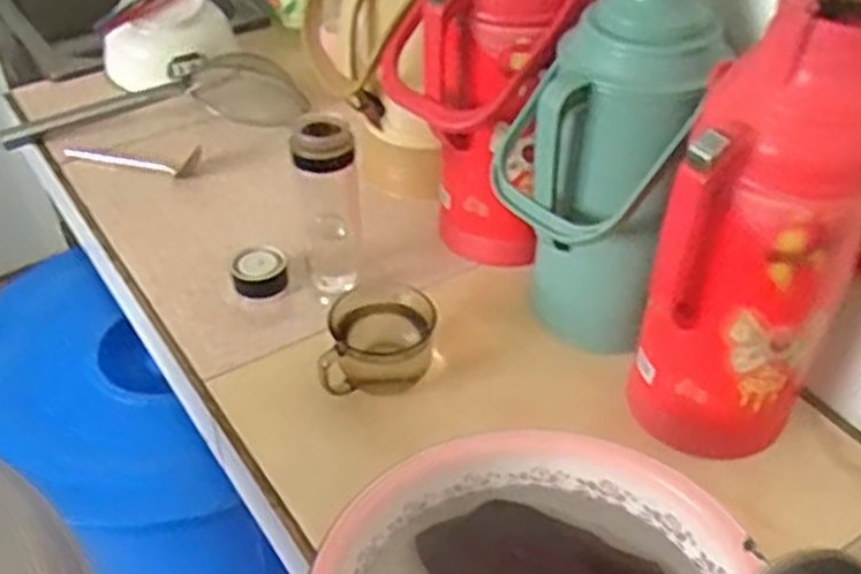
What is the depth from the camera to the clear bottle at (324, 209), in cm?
95.1
